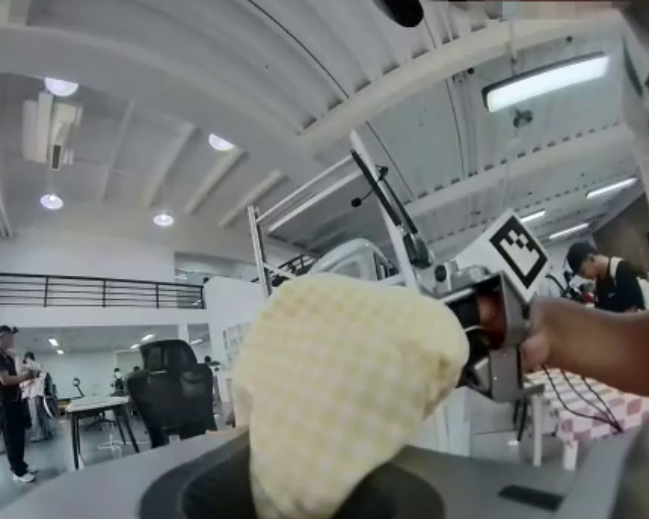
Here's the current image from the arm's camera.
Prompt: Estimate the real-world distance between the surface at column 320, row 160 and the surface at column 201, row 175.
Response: 5.386 meters

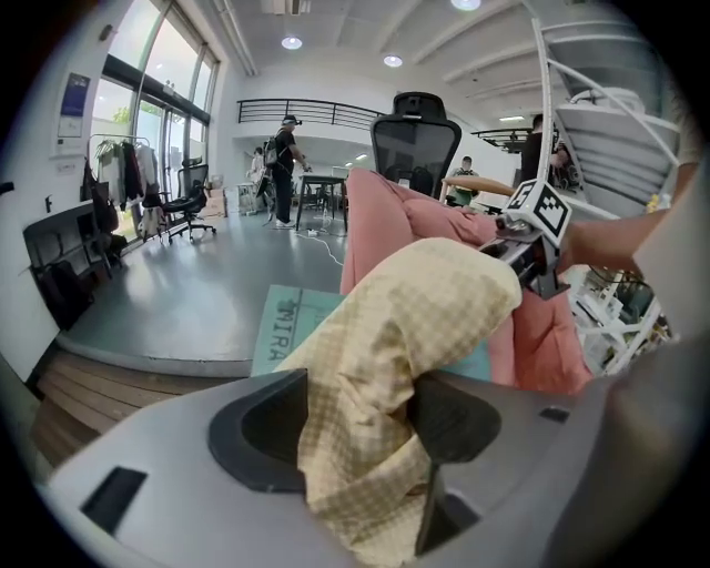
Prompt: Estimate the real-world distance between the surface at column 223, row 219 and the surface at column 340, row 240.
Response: 3.067 meters

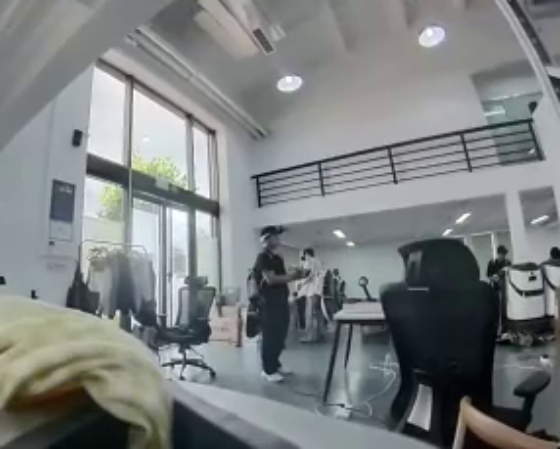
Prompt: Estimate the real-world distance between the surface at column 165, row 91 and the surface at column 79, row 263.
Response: 3.679 meters

